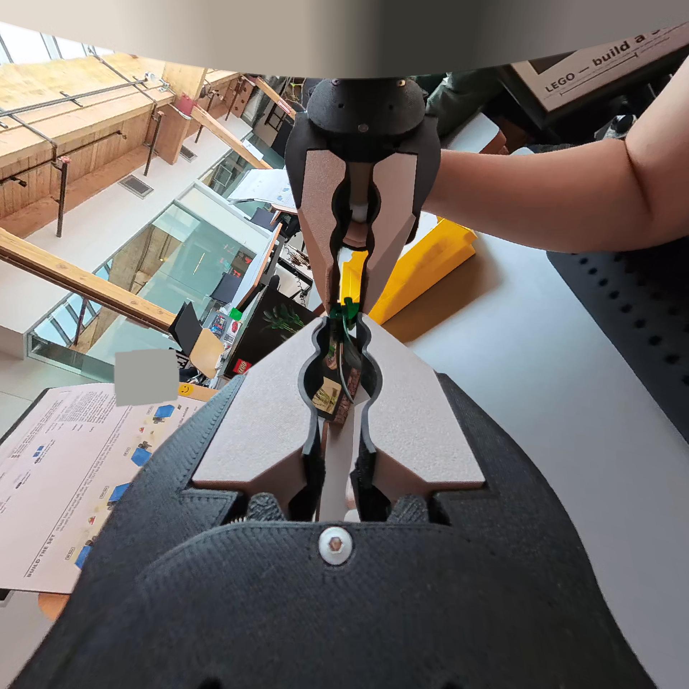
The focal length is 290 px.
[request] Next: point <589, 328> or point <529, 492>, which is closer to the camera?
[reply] point <529, 492>
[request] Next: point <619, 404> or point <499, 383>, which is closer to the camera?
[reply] point <619, 404>
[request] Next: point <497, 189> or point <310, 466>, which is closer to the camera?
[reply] point <310, 466>
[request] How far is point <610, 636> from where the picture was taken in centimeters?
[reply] about 4.3 centimetres
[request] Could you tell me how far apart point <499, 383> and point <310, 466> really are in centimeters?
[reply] about 37.2 centimetres
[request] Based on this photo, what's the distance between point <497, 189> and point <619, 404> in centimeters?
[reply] about 23.2 centimetres
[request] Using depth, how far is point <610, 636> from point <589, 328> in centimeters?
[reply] about 37.4 centimetres
